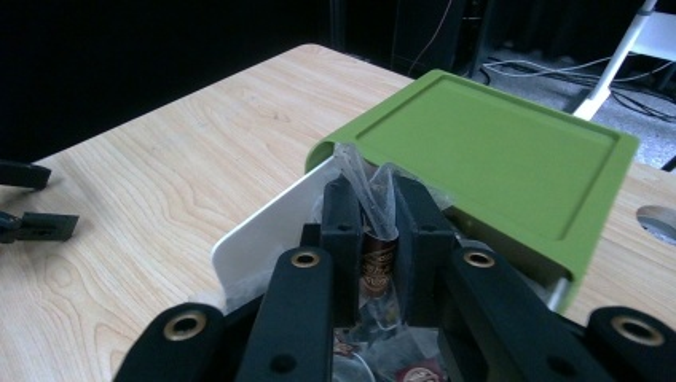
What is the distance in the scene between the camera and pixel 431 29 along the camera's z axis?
139.4cm

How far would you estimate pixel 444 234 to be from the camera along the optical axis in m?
0.075

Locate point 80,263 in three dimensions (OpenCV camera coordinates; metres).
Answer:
(-0.221, 0.063, 0.296)

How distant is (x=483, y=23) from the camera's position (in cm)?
139.4

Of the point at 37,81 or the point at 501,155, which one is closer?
the point at 501,155

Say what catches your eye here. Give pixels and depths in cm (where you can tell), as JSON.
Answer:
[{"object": "clear-wrapped sachet", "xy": [377, 209]}, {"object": "white box", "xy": [263, 231], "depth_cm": 18.9}, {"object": "green lid", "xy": [493, 150], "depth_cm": 19.8}]

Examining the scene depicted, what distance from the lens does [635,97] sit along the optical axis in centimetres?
156.0

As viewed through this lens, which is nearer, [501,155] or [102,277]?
[501,155]

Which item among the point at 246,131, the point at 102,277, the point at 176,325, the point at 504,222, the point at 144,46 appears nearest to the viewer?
the point at 176,325

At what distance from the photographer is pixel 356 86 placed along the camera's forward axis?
50.6 cm

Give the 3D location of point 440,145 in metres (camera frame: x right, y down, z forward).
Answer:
(0.060, -0.026, 0.201)

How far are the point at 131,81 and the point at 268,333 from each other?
3.359 ft

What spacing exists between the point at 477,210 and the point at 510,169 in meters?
0.043

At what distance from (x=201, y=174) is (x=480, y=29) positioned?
143.0 centimetres

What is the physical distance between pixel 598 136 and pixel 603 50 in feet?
6.408

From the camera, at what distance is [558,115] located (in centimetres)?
21.9

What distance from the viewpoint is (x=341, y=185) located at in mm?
102

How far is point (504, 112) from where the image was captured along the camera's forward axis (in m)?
0.228
